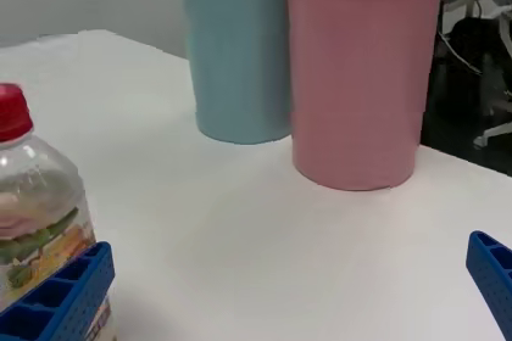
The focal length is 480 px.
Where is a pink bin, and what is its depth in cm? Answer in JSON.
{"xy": [360, 54], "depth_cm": 44.8}
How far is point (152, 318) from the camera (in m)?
0.367
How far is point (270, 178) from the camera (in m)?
0.547
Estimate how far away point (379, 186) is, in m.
0.519
